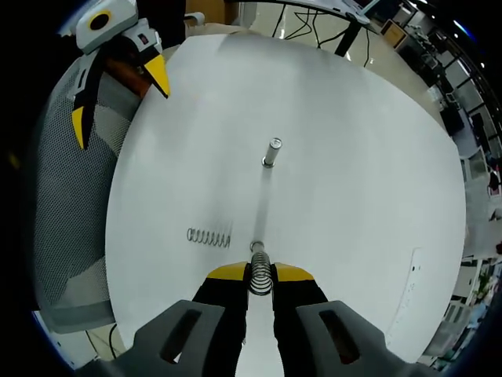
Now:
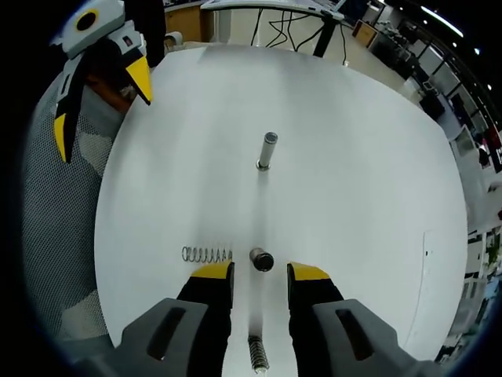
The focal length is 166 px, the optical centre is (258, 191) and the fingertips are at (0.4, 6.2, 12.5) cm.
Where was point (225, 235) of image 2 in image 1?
[227, 222]
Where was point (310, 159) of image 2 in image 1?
[313, 161]
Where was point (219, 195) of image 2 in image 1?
[225, 186]
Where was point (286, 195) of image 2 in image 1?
[286, 194]
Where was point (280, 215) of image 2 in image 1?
[279, 211]
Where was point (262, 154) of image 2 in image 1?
[267, 153]
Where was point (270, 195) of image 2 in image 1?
[272, 192]
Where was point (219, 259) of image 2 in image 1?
[218, 242]
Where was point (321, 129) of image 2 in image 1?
[329, 132]
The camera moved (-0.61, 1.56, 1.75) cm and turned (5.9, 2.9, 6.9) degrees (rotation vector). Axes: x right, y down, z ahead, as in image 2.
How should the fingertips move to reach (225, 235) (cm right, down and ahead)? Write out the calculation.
Same point in image 1: (227, 222)
Lens distortion: small
With the camera's turn undone = (227, 222) rotated by (-5.9, -2.9, -6.9) degrees = (222, 245)
Shift in y = 245 - 235 = 10 px
Pixels from centre = 245 - 191 = 54 px
Depth = (focal length · move down - pixels from centre · move ahead) / shift = (166 · 1.56 - 54 · 1.75) / 10 = (258.96 - 94.5) / 10 = 164.46 / 10 = 16.4 cm
Right of the camera ≈ -3.3 cm
Down from the camera ≈ 4.5 cm
From the fingertips = (right, down, depth) - fingertips = (-3.3, 4.5, 16.4) - (0.4, 6.2, 12.5) = (-3.7, -1.7, 3.9) cm
Between the fingers? no
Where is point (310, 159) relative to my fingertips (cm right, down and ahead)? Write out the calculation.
Same point in image 1: (313, 161)
Lens distortion: small
With the camera's turn undone = (313, 161) rotated by (-5.9, -2.9, -6.9) degrees = (300, 173)
Shift in y = 173 - 159 = 14 px
Pixels from centre = 173 - 191 = -18 px
Depth = (focal length · move down - pixels from centre · move ahead) / shift = (166 · 1.56 - (-18) · 1.75) / 14 = (258.96 - (-31.5)) / 14 = 290.46 / 14 = 20.7 cm
Right of the camera ≈ 6.8 cm
Down from the camera ≈ -4.3 cm
From the fingertips = (right, down, depth) - fingertips = (6.8, -4.3, 20.7) - (0.4, 6.2, 12.5) = (6.4, -10.5, 8.2) cm
Between the fingers? no
